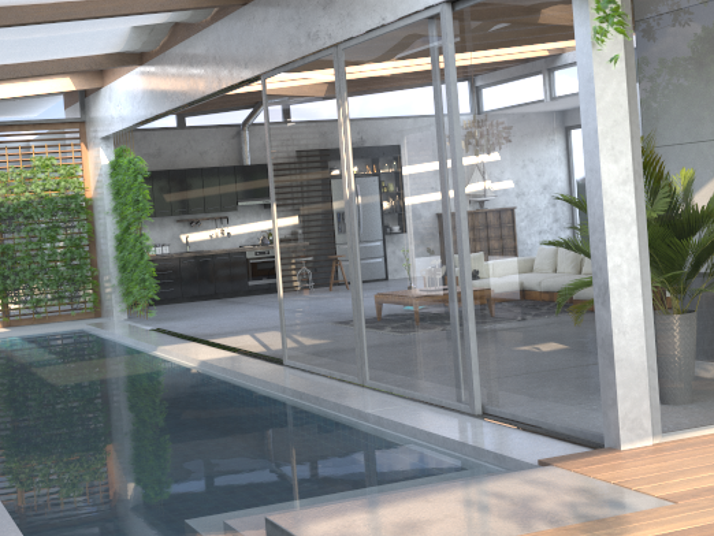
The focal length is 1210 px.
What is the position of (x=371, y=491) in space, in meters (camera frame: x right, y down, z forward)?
(0.07, 1.18, 6.44)

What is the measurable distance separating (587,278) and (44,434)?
432 centimetres

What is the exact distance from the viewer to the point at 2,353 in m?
15.1

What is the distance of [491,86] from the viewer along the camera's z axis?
7.64 metres

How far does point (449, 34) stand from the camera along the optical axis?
7.93m

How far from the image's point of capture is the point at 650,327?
6671 millimetres

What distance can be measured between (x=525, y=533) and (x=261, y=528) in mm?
1379

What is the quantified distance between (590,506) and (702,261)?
1.96m

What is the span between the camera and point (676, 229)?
678 cm

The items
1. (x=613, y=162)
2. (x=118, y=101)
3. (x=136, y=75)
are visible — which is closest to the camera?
(x=613, y=162)

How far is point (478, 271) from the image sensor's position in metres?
8.02

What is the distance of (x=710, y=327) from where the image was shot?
271 inches

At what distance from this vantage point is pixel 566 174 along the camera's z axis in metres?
6.97

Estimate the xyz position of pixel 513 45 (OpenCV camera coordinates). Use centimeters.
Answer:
(95, -135, 736)

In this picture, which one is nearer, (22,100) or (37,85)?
(37,85)

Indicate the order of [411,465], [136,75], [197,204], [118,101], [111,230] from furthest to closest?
[197,204]
[111,230]
[118,101]
[136,75]
[411,465]

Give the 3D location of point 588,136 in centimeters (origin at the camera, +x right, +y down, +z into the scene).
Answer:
(125, -72, 658)

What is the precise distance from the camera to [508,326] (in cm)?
774

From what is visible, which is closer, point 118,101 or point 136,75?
point 136,75

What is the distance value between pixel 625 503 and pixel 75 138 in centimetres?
1477

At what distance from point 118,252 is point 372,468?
38.0 feet

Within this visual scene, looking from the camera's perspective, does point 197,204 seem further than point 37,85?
Yes

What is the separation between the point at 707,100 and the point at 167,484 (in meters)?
3.76
